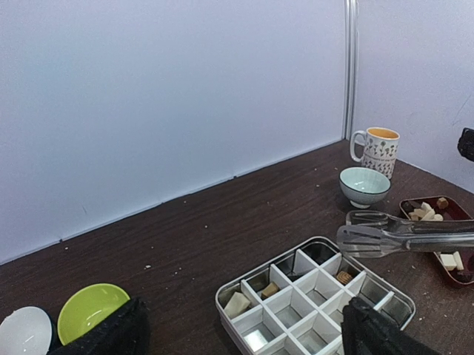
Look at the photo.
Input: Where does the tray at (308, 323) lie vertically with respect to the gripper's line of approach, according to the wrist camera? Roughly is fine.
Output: That's 0.16 m down, gripper frame.
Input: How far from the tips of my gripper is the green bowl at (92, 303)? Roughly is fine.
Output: Approximately 0.31 m.
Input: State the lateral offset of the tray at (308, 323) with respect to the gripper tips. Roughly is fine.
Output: My estimate is 0.07 m right.
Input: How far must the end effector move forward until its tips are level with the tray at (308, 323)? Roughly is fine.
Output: 0.10 m ahead.
